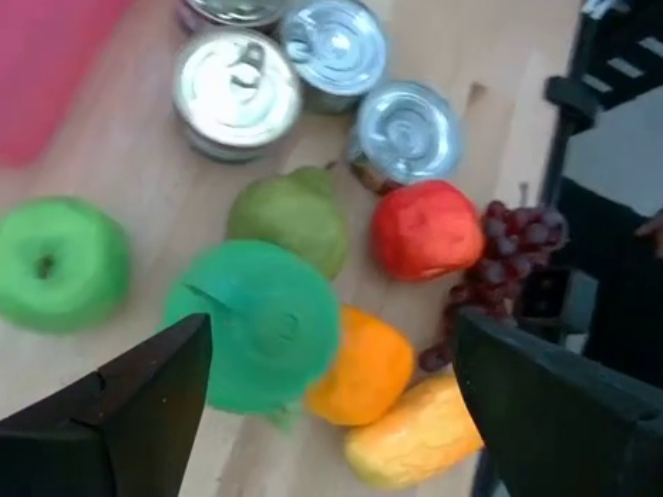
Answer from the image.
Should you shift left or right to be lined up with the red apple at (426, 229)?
right
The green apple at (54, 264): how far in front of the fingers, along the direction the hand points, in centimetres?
11.7
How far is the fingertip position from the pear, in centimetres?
15.9
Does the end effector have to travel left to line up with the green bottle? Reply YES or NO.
YES
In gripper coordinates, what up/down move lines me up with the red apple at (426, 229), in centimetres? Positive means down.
3.5
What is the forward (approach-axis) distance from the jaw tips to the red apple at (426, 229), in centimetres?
18.3
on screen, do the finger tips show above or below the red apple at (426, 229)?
below
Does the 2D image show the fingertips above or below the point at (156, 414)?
above
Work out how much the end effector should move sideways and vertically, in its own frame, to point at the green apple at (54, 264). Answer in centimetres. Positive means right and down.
(-12.7, 3.2)
